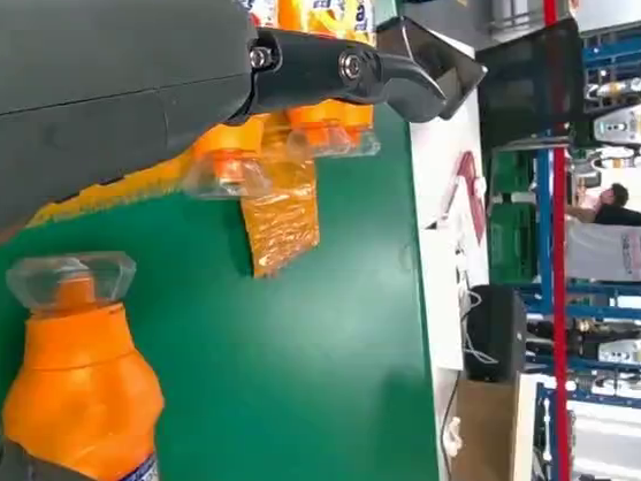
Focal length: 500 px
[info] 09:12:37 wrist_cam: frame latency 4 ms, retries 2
What is the depth value of the surface at (349, 119) (centimetres)? Answer in JSON. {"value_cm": 47.2}
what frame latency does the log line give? 4 ms
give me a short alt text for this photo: gripper over orange bottles on a green surface
Is the cap @ (70, 279) less than 50 cm from the camera? Answer in JSON. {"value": true}
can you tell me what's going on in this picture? a dark gripper is working over a green surface with orange bottles and some shiny orange packaging, with blue shelving and a person in the background.
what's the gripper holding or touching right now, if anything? it looks to be right up against an orange bottle at the lower left, but it's hard to tell if it has a firm grip.
Find the depth of the surface at (183, 185). [centimetres] Answer in JSON. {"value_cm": 38.2}
